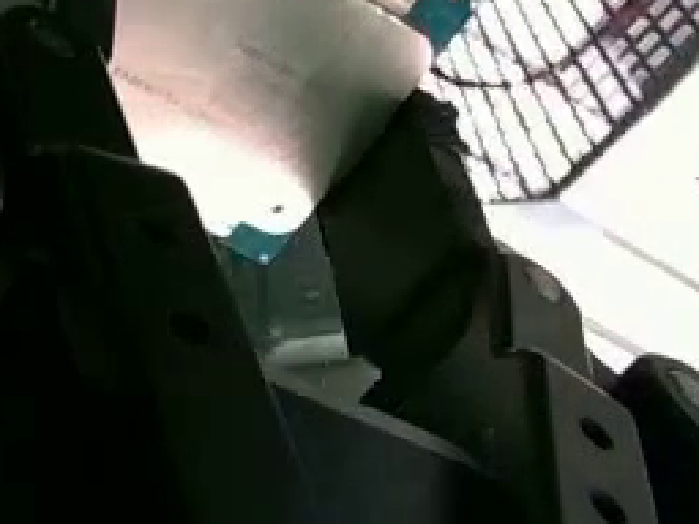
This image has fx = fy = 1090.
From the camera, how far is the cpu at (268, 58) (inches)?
5.5 inches.
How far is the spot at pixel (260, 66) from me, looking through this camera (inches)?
5.6 inches.
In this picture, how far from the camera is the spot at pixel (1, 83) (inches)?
3.8 inches.
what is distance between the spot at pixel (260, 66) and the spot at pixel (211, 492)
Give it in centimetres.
8.4 centimetres.
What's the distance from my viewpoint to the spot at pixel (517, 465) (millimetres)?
94 millimetres.
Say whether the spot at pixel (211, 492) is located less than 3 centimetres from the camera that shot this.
No.
